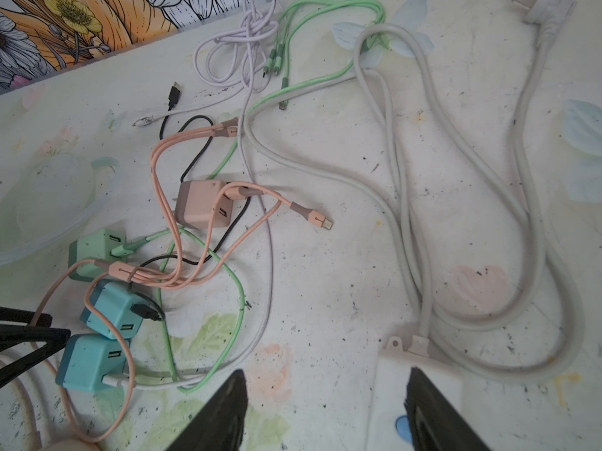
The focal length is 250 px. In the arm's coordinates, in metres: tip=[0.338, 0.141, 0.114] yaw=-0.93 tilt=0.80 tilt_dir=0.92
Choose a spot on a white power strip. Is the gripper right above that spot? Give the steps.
White power strip: pixel (388, 391)
Spot straight below the gripper: (361, 351)
Offset right in the picture: about 0.019 m
Offset up in the picture: about -0.018 m
Picture right, in the arm's axes = (cos(yaw), sin(yaw)) = (cos(-0.93), sin(-0.93)) = (0.598, -0.802)
Picture up, in the arm's axes = (-sin(yaw), cos(yaw)) = (0.802, 0.598)
Move = offset right * picture right + offset up * picture up = 0.019 * (0.598, -0.802) + (-0.018) * (0.802, 0.598) = (-0.003, -0.026) m
Goal = tip + move = (0.338, 0.141) + (-0.003, -0.026) = (0.335, 0.115) m
Length of the move = sqrt((-0.003)^2 + (-0.026)^2) = 0.026 m
Lined up (within 0.02 m)? 0.026 >= 0.02, so no
